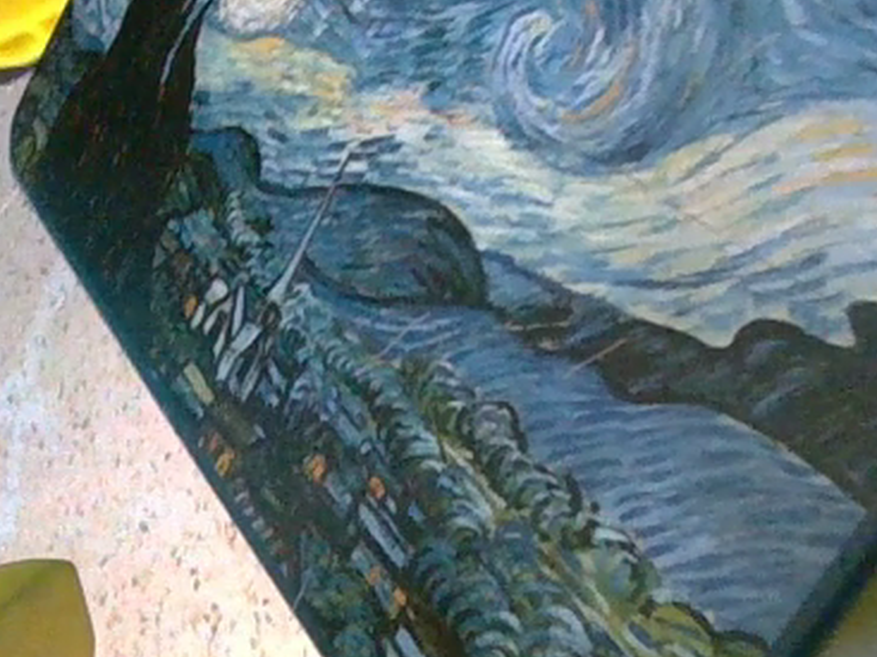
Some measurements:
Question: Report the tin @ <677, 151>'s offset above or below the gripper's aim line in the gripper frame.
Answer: up 4.3 cm

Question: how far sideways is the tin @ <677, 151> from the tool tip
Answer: right 1.6 cm

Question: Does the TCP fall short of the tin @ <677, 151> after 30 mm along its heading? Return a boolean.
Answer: false

